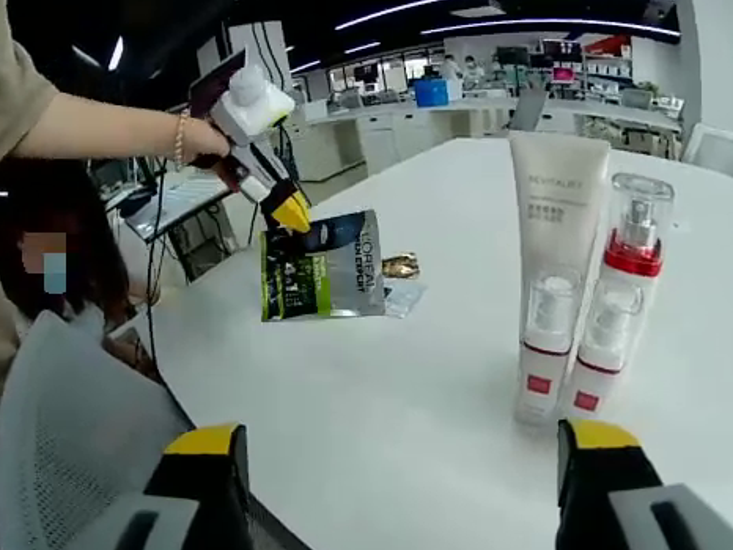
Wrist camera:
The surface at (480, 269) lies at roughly 381 millimeters from the camera.
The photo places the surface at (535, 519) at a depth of 140 millimeters.
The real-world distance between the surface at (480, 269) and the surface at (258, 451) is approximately 311 millimeters.
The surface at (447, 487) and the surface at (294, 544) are 114 millimeters apart.
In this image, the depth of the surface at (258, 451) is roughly 234 millimeters.
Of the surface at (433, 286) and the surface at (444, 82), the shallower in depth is the surface at (433, 286).
